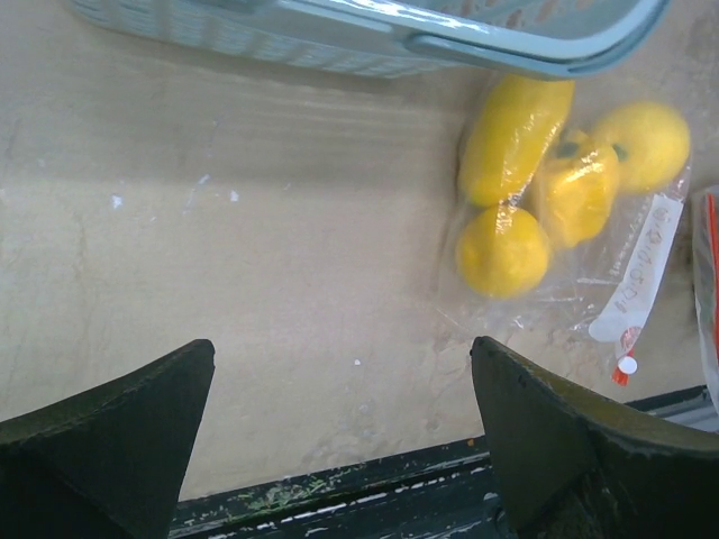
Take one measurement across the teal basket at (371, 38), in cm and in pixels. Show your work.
Real size ~ 25.5 cm
Edge pixels: (154, 39), (644, 39)
Apparent size = 644 - 154 = 490 px
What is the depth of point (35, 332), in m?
0.269
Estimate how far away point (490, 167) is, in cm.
31.5
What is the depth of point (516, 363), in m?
0.113
